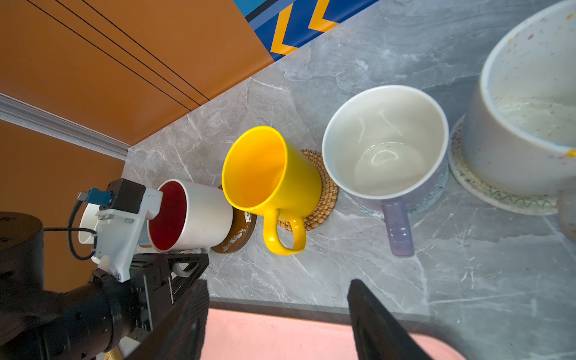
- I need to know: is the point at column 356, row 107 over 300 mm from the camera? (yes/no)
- no
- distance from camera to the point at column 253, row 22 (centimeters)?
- Maybe 36.0 cm.
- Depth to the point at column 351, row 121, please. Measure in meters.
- I'd say 0.188 m.
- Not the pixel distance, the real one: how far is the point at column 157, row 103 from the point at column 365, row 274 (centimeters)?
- I'd say 58.8 cm.
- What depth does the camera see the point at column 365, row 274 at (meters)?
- Looks like 0.212 m.
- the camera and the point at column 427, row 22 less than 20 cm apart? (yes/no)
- no
